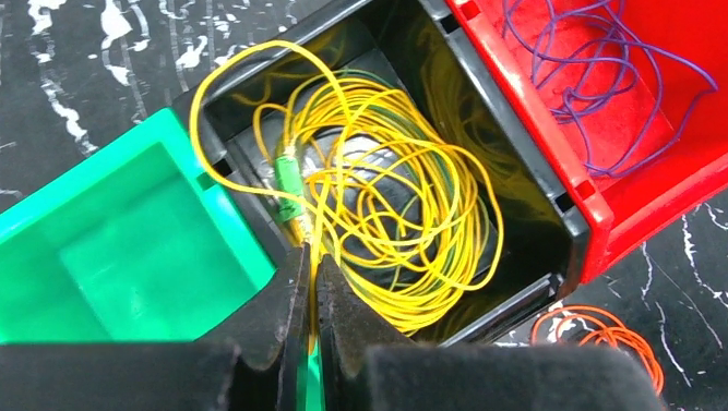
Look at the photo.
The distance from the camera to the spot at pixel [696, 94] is 26cm.
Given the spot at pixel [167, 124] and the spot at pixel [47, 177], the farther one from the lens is the spot at pixel [47, 177].
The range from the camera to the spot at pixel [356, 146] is 26cm.
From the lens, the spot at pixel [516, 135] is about 20cm away.
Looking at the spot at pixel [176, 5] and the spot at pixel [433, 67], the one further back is the spot at pixel [176, 5].
